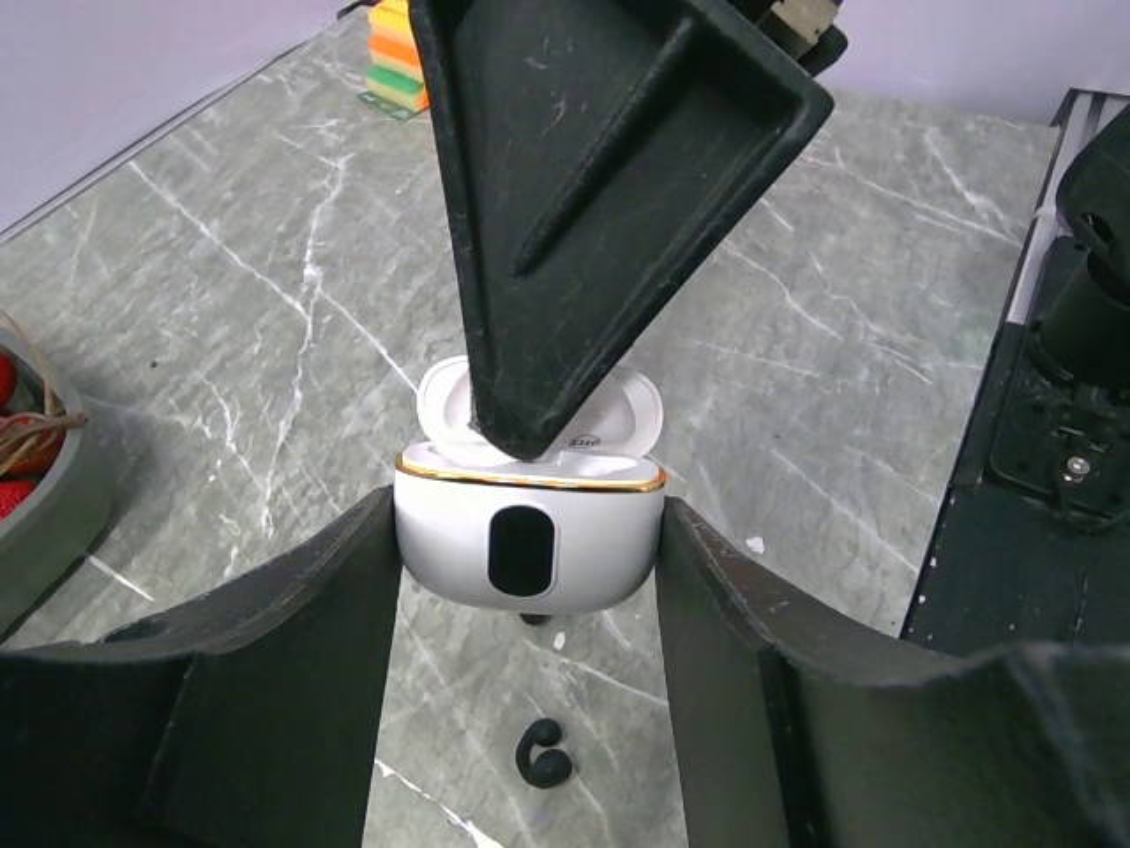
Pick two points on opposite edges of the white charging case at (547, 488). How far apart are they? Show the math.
Actual span ~ 5.1 cm
Edges: (396, 478), (662, 496)
Apparent span = sqrt((662 - 396)**2 + (496 - 478)**2) = 267 px
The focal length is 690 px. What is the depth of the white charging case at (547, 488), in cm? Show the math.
Distance = focal length * actual span / apparent span = 690 * 5.1 / 267 = 13.2 cm
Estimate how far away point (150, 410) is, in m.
0.435
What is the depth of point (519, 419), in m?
0.127
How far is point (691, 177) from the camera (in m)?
0.112
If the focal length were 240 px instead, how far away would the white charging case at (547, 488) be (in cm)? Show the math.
Distance = focal length * actual span / apparent span = 240 * 5.1 / 267 = 4.6 cm
